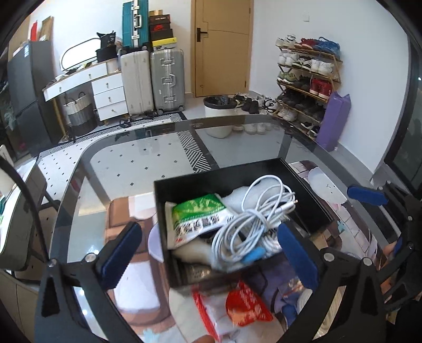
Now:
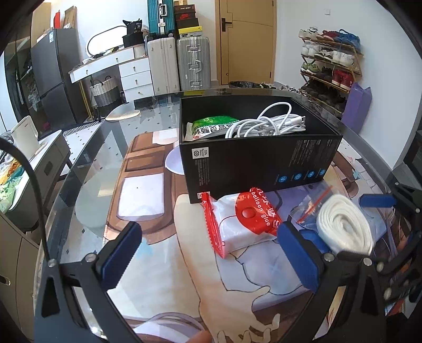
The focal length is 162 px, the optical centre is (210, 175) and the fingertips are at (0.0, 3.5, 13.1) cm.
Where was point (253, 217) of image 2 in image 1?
[242, 313]
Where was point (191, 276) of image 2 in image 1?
out of view
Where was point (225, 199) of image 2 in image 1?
[215, 300]
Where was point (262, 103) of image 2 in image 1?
[247, 172]
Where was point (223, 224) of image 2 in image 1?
[217, 325]
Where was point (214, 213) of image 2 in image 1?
[207, 313]
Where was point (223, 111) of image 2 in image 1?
[205, 185]
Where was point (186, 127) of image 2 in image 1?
[165, 212]
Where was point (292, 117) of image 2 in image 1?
[282, 202]
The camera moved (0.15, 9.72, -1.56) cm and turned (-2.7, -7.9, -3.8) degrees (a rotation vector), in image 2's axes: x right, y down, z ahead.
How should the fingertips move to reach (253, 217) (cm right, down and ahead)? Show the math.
Same point in image 1: (242, 313)
Lens distortion: too large to triangulate
Depth by eye ~ 12.9 cm
Right of the camera ~ 3.6 cm
Down from the camera ~ 3.5 cm
From the fingertips = (right, down, depth) - fingertips = (3.6, 3.5, 12.9) - (0.0, 3.5, 13.1) = (3.6, 0.0, -0.2) cm
Between the fingers? maybe
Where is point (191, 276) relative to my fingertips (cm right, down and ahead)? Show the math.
Same point in image 1: out of view, so can't triangulate
Depth by eye ~ 11.4 cm
Right of the camera ~ -1.5 cm
Down from the camera ~ 8.3 cm
From the fingertips = (right, down, depth) - fingertips = (-1.5, 8.3, 11.4) - (0.0, 3.5, 13.1) = (-1.5, 4.8, -1.7) cm
Between the fingers? no
